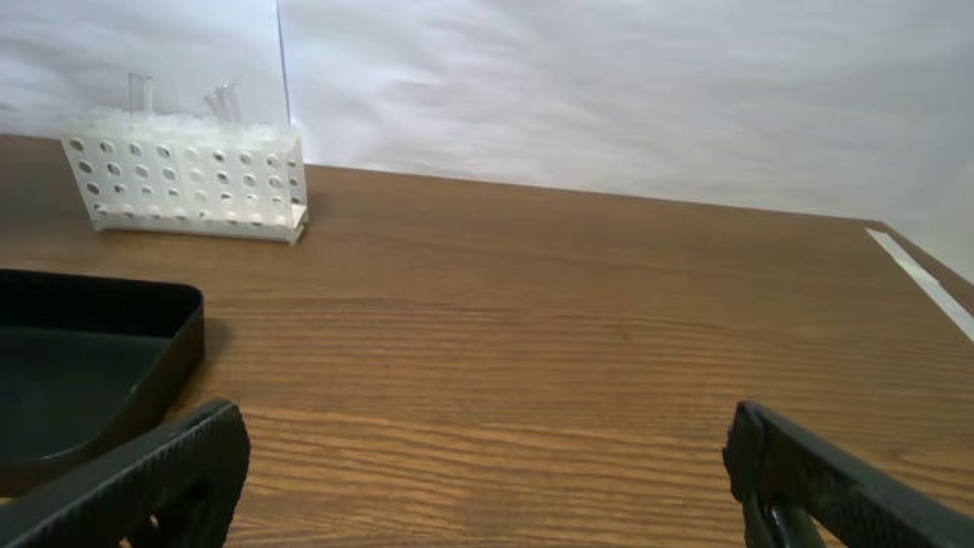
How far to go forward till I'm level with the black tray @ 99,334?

7.9 in

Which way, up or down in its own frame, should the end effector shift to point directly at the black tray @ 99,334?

down

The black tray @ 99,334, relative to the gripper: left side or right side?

left

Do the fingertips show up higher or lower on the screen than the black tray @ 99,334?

lower

